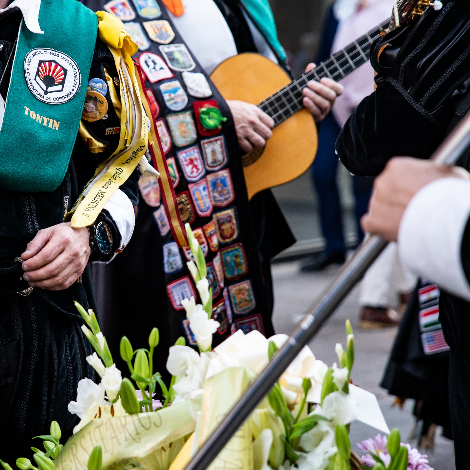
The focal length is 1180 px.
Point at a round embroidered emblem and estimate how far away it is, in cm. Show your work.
Pixel: (51, 75)
Opposite edges: (28, 53), (73, 97)
Size in the image = √((73 - 28)² + (97 - 53)²) = 63 px
Real size ≈ 10.5 cm
Distance = focal length · real size / size in the image = 1180 · 10.5 / 63 = 196.7 cm
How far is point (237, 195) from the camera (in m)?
2.831
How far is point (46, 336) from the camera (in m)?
1.987
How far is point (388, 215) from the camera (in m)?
1.316
